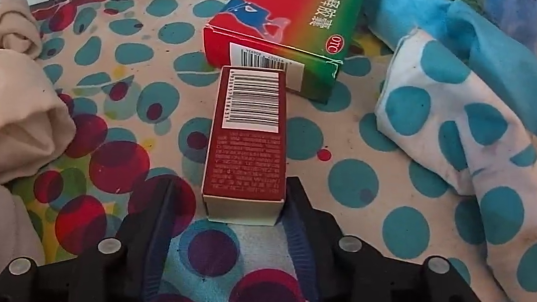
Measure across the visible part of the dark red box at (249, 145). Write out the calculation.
True span ≈ 2.8 cm
Opposite edges: (208, 143), (286, 147)
Apparent span = √((286 − 208)² + (147 − 143)²) = 78 px
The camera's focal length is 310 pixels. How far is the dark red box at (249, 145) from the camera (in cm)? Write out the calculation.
Distance = focal length × true span / apparent span = 310 × 2.8 / 78 = 11.1 cm
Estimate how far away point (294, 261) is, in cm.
9.8
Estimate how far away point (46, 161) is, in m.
0.138
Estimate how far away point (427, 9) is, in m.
0.154
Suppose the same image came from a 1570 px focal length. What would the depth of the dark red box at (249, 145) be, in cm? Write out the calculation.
Distance = focal length × true span / apparent span = 1570 × 2.8 / 78 = 56.4 cm
